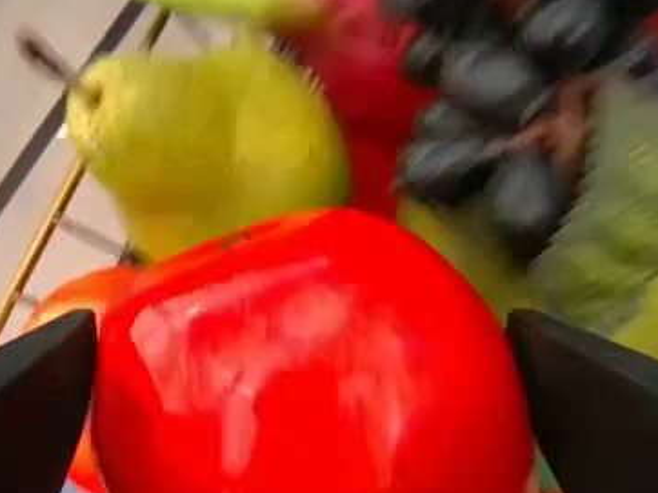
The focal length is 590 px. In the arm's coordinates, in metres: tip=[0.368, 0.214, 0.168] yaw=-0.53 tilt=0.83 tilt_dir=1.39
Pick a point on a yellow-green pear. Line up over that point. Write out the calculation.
Yellow-green pear: at (197, 137)
Spot straight below the gripper: (310, 341)
Gap right in the picture ~ -0.025 m
Gap up in the picture ~ 0.051 m
Picture right, in the arm's axes = (cos(yaw), sin(yaw)) = (cos(-0.53), sin(-0.53)) = (0.863, -0.506)
Picture up, in the arm's axes = (-sin(yaw), cos(yaw)) = (0.506, 0.863)
Move = gap right * picture right + gap up * picture up = -0.025 * (0.863, -0.506) + 0.051 * (0.506, 0.863) = (0.004, 0.057) m
Target = tip + move = (0.368, 0.214) + (0.004, 0.057) = (0.372, 0.271) m
Distance to move = sqrt(0.004**2 + 0.057**2) = 0.057 m
Lined up before the move (within 0.02 m)? 0.057 >= 0.02, so no
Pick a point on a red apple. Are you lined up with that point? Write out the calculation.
Red apple: at (317, 388)
Spot straight below the gripper: (310, 341)
Gap right in the picture ~ 0.007 m
Gap up in the picture ~ -0.012 m
Picture right, in the arm's axes = (cos(yaw), sin(yaw)) = (cos(-0.53), sin(-0.53)) = (0.863, -0.506)
Picture up, in the arm's axes = (-sin(yaw), cos(yaw)) = (0.506, 0.863)
Move = gap right * picture right + gap up * picture up = 0.007 * (0.863, -0.506) + (-0.012) * (0.506, 0.863) = (0.000, -0.014) m
Target = tip + move = (0.368, 0.214) + (0.000, -0.014) = (0.368, 0.200) m
Distance to move = sqrt(0.000**2 + (-0.014)**2) = 0.014 m
Lined up (within 0.02 m)? 0.014 < 0.02, so yes
